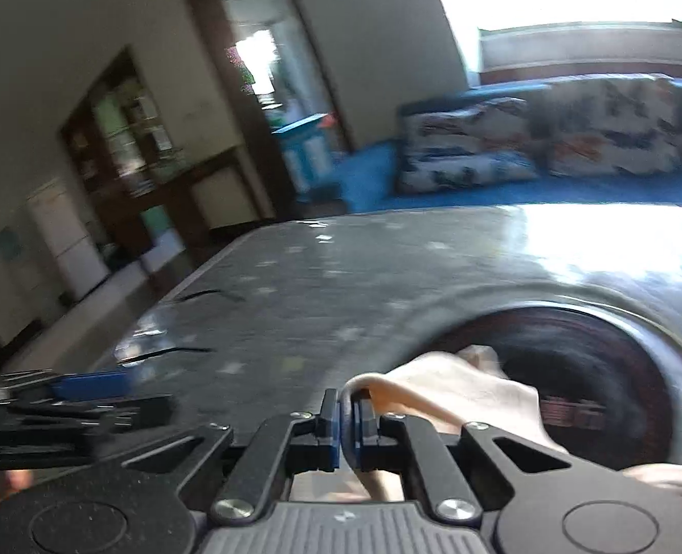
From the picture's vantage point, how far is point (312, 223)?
68.6 cm

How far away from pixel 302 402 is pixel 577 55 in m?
2.449

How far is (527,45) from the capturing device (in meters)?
1.799

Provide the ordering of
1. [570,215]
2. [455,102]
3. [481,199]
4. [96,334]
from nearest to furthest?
[570,215] < [481,199] < [455,102] < [96,334]

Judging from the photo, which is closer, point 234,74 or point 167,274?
point 234,74

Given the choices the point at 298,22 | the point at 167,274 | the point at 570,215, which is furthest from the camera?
the point at 167,274

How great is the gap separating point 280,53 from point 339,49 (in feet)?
7.808

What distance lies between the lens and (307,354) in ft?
1.166

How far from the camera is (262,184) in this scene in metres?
2.681

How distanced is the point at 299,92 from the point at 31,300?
401.4cm

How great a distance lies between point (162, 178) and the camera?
9.002ft

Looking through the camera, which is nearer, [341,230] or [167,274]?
[341,230]

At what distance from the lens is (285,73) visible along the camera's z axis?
12.440 feet

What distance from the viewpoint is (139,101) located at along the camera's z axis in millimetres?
2914

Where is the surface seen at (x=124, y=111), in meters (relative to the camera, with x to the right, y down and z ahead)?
(-2.115, -1.674, 3.065)

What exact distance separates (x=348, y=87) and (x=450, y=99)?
0.616 m

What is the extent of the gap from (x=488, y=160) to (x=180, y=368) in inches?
57.27

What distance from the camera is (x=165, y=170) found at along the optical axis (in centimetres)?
275.4

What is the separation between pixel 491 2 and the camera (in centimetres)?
186.4

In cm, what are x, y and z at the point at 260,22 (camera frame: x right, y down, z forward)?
(-87.5, -280.5, 341.8)

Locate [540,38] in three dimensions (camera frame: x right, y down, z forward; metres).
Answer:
(1.183, -1.472, 1.733)

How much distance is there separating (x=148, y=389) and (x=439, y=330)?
1.095 ft

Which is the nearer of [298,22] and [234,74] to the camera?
[298,22]
